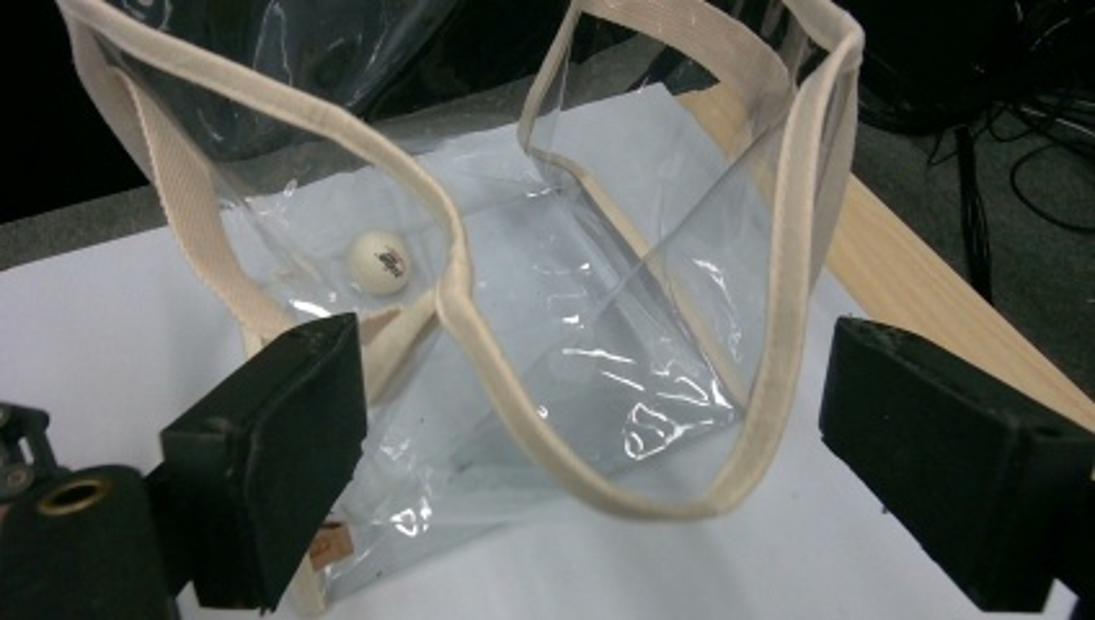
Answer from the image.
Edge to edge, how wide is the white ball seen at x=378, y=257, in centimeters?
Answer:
About 3.9 centimeters, judging by the image.
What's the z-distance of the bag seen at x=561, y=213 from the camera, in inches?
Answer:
The camera is 15.4 inches from the bag seen at x=561, y=213.
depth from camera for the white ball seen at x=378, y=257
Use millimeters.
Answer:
369 millimeters, roughly.
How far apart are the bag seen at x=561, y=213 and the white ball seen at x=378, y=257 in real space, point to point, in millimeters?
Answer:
About 127 millimeters apart.
